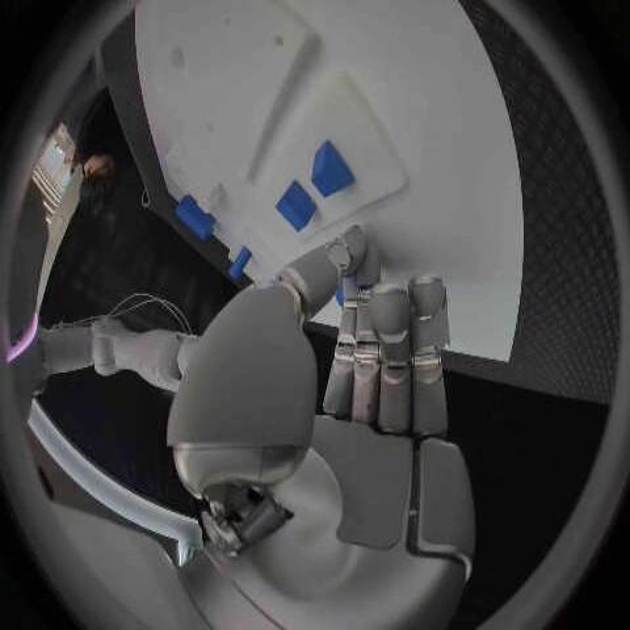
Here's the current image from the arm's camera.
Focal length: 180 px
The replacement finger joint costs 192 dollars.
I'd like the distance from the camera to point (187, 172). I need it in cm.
~15 centimeters
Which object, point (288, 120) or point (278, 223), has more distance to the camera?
point (278, 223)
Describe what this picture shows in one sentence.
A grey robotic hand reaches over a white surface with several small blue blocks on it, seen through a round wide-angle view.
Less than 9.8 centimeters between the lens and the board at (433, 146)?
yep
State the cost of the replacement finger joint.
The replacement finger joint costs 192 dollars.
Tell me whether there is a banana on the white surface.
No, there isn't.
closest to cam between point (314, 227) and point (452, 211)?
point (452, 211)
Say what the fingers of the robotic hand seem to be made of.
Grey plastic and metal
